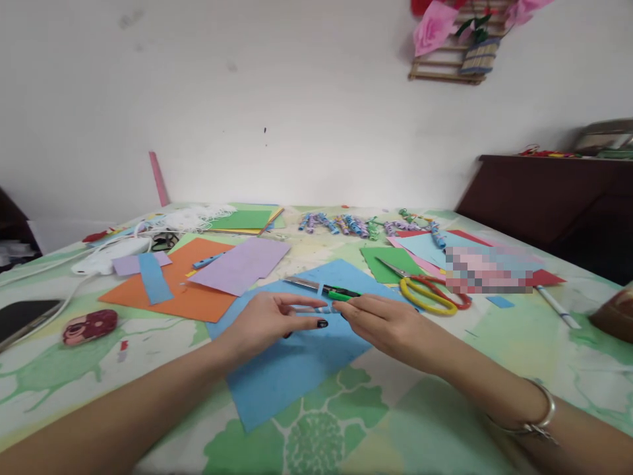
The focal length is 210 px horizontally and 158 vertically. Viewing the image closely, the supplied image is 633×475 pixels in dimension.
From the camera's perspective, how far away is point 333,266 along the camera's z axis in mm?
448

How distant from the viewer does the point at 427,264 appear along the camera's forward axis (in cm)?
48.5

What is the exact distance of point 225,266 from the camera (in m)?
0.41

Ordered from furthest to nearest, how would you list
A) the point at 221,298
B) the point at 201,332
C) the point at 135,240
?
1. the point at 135,240
2. the point at 221,298
3. the point at 201,332

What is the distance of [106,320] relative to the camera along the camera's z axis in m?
0.27

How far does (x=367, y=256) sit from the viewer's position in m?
0.50

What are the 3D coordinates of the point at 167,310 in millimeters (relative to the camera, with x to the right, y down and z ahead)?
(-234, 151, 308)

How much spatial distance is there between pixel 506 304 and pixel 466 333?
14.1 centimetres

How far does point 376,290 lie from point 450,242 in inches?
12.67

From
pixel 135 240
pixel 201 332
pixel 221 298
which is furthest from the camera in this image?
pixel 135 240

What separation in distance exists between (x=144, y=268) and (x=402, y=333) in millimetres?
467

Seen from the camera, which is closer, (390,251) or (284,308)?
(284,308)

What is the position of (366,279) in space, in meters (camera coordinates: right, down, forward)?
(0.098, 0.111, 0.414)

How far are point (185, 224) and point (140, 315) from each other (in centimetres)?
35.8

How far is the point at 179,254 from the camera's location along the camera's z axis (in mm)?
451

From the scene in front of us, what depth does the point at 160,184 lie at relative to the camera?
2.649 feet

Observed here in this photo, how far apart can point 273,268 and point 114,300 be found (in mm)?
269

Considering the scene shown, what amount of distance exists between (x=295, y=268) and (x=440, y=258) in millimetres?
354

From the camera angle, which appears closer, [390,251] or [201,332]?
[201,332]

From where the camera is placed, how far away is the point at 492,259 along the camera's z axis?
1.618 ft

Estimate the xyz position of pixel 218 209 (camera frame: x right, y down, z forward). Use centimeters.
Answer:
(-33.3, -12.5, 67.9)

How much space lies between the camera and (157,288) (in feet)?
1.15
